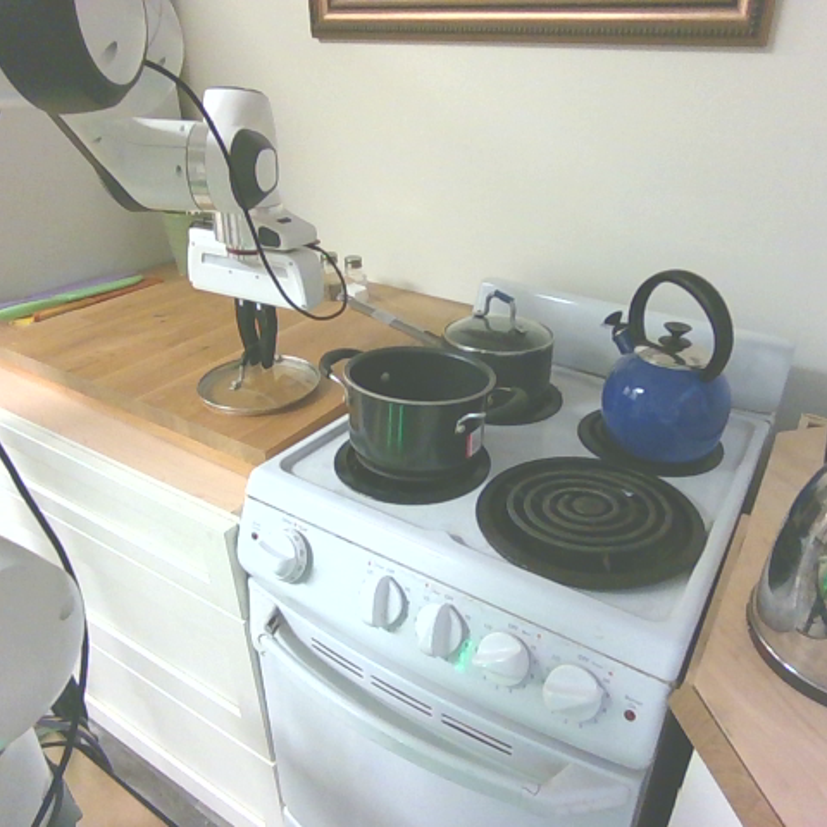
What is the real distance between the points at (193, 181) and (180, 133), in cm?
5.1
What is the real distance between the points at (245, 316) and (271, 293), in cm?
6.9
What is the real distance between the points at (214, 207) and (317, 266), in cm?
15.3
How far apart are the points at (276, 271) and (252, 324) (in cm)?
10.3
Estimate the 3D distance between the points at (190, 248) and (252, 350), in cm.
15.5
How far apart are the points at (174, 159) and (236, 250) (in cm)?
15.8
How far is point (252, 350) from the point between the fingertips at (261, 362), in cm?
2.3
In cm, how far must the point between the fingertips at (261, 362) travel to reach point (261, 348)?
3.1
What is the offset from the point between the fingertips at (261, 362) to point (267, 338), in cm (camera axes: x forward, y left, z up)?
-2.8, -1.7, 3.1
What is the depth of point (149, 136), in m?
0.71
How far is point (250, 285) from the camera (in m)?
0.88
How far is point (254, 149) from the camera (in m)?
0.72
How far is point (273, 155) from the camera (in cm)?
77.1
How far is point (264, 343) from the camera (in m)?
0.92
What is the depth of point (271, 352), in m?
0.94
